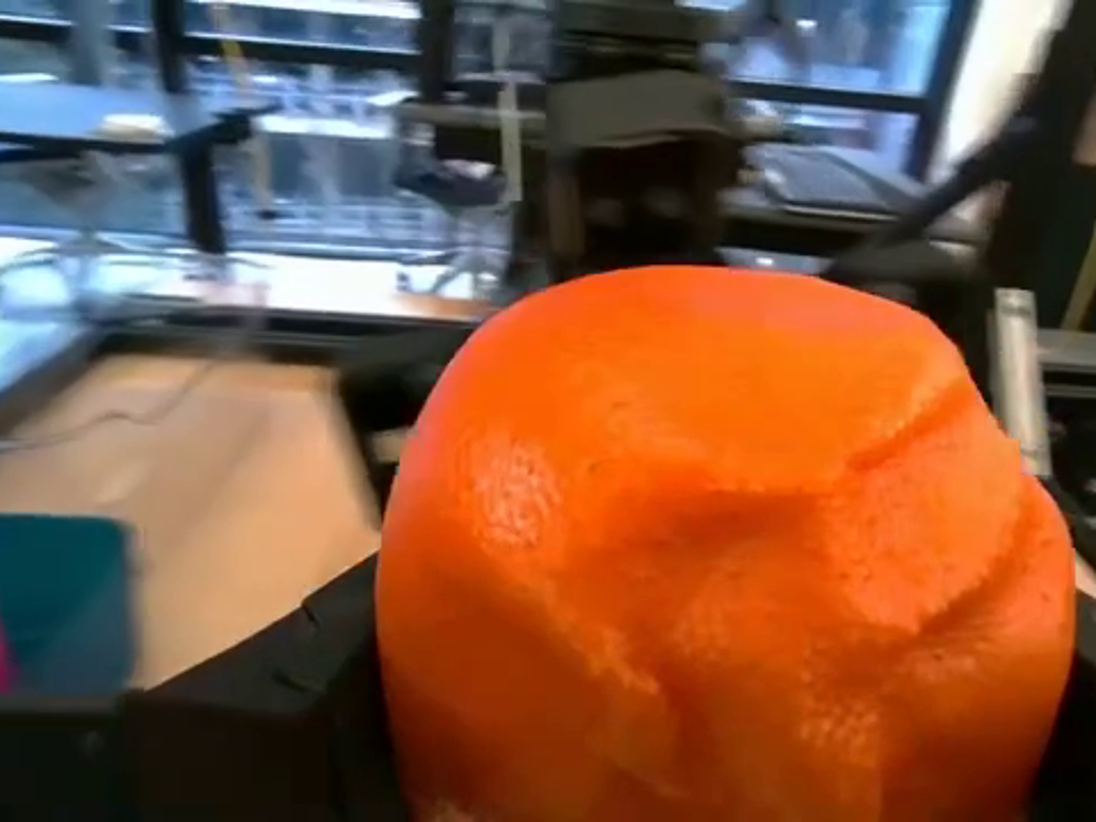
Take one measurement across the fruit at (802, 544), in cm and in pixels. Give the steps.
Real size ≈ 6.6 cm
Edges: (382, 544), (1072, 544)
Apparent size = 1072 - 382 = 690 px
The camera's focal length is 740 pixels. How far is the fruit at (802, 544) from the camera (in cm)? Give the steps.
Distance = focal length * real size / apparent size = 740 * 6.6 / 690 = 7.1 cm
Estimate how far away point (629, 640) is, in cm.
6.0
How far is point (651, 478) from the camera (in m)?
0.062
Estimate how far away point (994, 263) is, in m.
0.604
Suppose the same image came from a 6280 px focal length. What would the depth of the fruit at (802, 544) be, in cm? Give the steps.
Distance = focal length * real size / apparent size = 6280 * 6.6 / 690 = 60.1 cm
